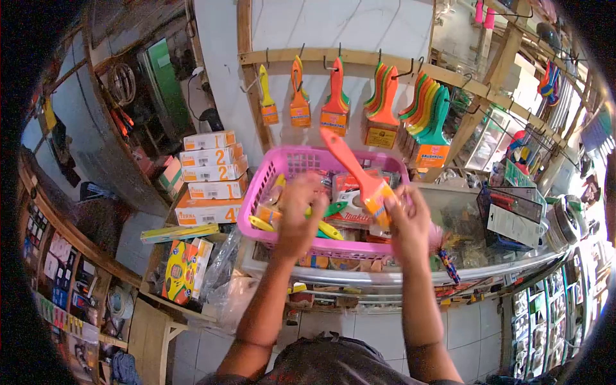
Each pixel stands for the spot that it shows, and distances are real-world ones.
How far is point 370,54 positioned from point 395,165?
327 millimetres

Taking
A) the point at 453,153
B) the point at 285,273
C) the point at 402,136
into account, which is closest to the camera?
the point at 285,273

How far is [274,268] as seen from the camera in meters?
0.317

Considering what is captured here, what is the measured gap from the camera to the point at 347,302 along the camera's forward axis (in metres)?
1.067

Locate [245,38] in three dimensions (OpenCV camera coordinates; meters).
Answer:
(-0.202, -0.437, 0.384)

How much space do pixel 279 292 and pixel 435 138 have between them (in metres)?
0.462

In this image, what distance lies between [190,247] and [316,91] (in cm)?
61.7

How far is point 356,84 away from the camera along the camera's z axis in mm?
498

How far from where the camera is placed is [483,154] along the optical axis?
6.034 ft

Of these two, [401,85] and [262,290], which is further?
[401,85]

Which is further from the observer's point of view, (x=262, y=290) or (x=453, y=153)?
(x=453, y=153)

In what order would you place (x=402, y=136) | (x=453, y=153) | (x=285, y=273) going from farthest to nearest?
(x=453, y=153) > (x=402, y=136) > (x=285, y=273)

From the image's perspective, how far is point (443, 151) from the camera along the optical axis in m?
0.408

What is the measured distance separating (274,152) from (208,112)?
38.3 centimetres

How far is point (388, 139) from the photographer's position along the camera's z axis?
42.1 cm

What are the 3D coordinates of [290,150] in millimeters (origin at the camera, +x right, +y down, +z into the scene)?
(-91, -148, 618)

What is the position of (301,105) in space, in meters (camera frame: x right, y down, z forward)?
(-0.042, -0.227, 0.451)

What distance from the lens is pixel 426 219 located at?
0.283 m

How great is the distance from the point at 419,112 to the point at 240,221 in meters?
0.508

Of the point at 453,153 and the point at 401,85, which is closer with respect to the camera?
the point at 401,85

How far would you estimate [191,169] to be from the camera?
23.77 inches

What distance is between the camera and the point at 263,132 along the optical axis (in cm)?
65.4

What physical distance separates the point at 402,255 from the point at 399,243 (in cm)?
2.3
